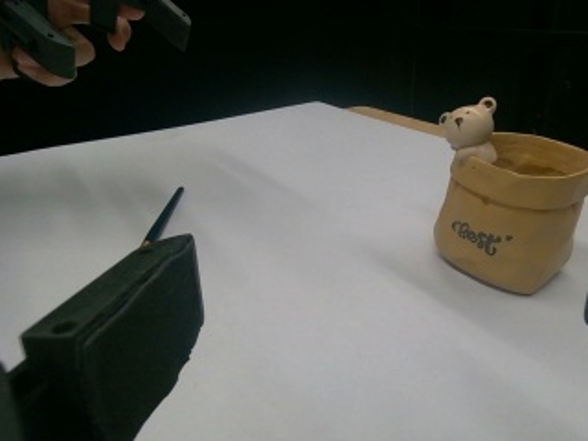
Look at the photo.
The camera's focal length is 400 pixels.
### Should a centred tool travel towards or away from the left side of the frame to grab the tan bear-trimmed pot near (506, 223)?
Away from.

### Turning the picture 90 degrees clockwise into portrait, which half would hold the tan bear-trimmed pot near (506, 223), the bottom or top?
Bottom.

